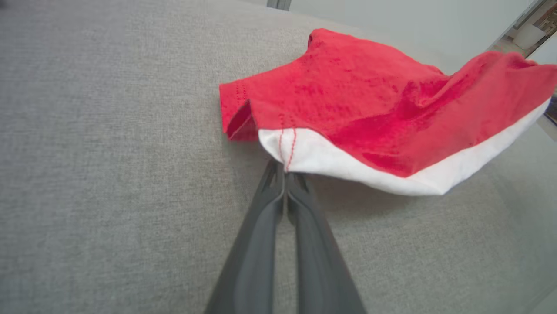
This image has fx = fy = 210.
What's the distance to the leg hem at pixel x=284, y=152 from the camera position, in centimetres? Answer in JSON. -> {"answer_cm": 10.0}
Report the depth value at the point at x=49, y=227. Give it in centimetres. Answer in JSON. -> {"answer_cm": 9.7}
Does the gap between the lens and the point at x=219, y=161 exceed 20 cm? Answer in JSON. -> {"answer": false}
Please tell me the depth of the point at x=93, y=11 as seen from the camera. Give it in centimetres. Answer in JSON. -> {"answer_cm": 19.8}
